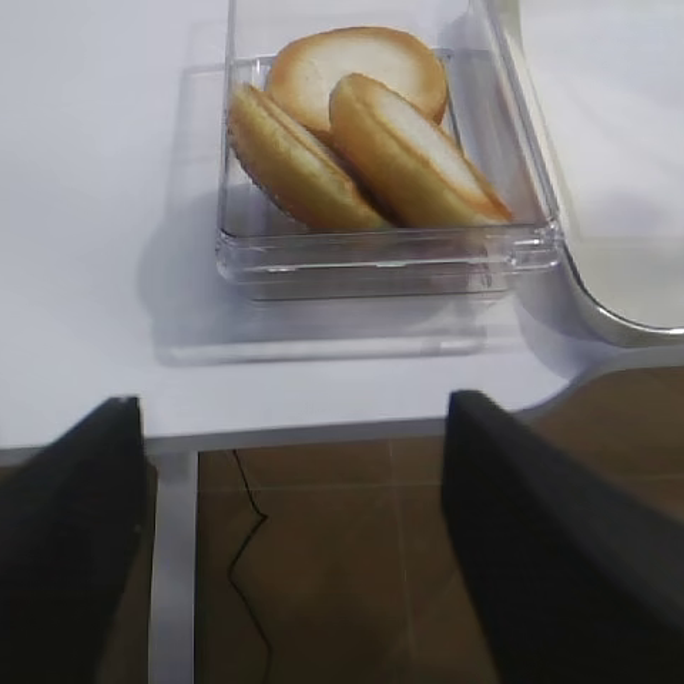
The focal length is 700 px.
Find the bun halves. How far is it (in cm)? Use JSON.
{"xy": [355, 128], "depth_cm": 28.7}
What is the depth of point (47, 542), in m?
0.078
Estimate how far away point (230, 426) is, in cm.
29.1
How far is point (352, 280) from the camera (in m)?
0.308
